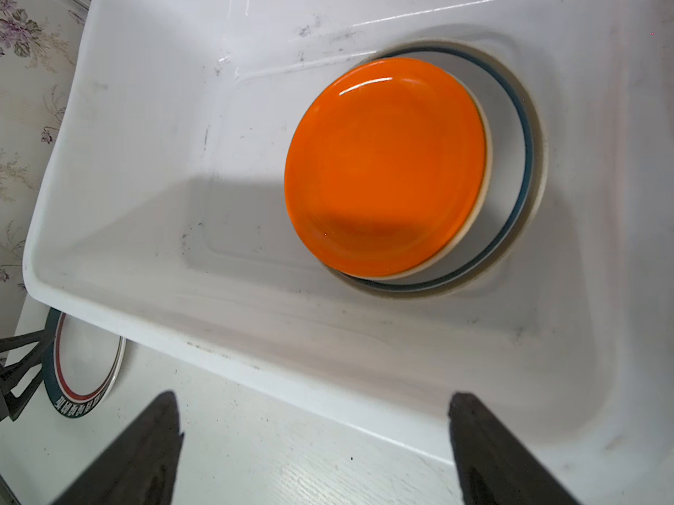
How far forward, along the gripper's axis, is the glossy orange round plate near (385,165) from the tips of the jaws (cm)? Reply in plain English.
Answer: I'd say 19.3 centimeters.
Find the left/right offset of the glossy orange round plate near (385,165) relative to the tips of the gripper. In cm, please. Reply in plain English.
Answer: Best guess: 5.5 centimeters to the right.
